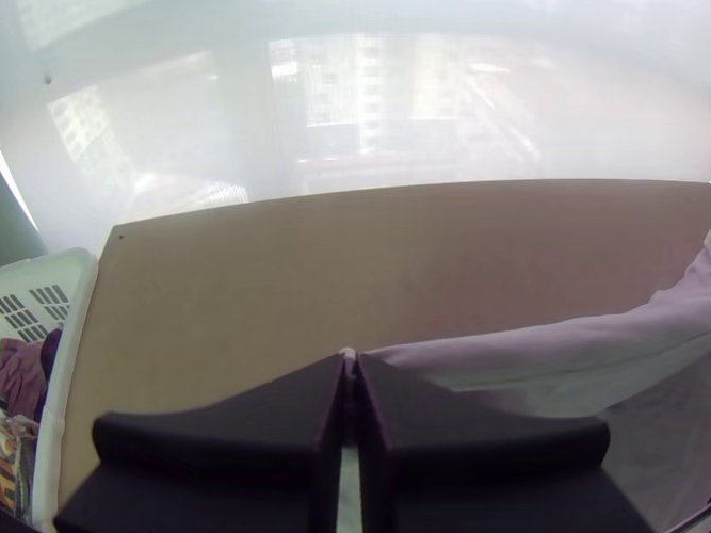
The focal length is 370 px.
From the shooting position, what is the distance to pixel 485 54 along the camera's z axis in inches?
19.72

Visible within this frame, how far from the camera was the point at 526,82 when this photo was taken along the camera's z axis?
21.25 inches

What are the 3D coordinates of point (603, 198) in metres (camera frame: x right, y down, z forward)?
(0.349, -0.095, 0.426)

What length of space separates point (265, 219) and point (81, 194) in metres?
0.497

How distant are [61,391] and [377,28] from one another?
60.6 centimetres

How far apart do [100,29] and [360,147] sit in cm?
49.4

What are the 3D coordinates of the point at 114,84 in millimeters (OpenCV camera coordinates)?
(-388, -295, 447)

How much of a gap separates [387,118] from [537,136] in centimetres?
30.6

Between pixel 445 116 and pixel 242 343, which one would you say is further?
pixel 445 116

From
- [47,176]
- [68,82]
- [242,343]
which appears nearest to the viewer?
[242,343]

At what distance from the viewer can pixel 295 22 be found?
441 millimetres

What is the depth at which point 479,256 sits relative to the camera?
14.25 inches

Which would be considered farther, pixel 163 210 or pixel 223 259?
pixel 163 210

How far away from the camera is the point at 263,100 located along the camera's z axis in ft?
1.736

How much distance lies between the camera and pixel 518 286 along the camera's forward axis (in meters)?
0.336

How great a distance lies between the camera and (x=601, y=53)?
0.484m

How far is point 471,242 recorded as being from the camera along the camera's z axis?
0.376 meters

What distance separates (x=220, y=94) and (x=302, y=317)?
15.82 inches

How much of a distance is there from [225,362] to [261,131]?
0.417 m

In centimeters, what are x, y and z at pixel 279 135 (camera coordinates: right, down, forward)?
(-12.6, -22.0, 58.2)

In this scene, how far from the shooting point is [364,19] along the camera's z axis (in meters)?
0.450

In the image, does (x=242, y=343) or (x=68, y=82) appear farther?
(x=68, y=82)

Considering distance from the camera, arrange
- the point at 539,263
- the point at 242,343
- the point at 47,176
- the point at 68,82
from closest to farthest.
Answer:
the point at 242,343, the point at 539,263, the point at 68,82, the point at 47,176
